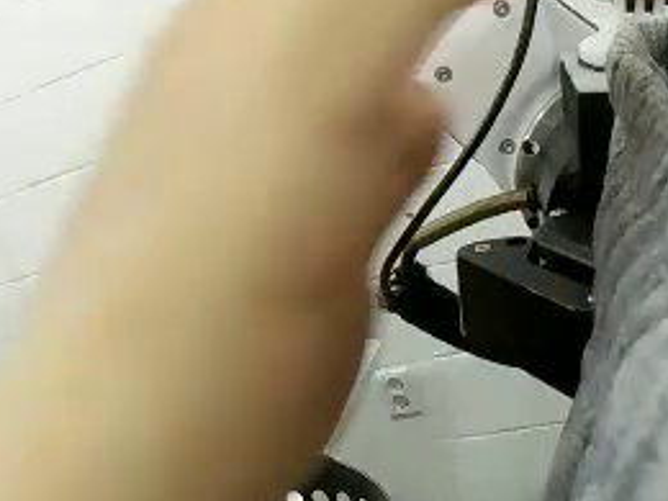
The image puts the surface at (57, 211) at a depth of 203 centimeters.
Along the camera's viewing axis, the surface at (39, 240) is 206 centimeters out.
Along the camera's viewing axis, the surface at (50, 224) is 204 centimeters out.
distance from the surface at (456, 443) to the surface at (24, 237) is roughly 108 centimeters
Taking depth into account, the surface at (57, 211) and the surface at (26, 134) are 19 centimeters apart.
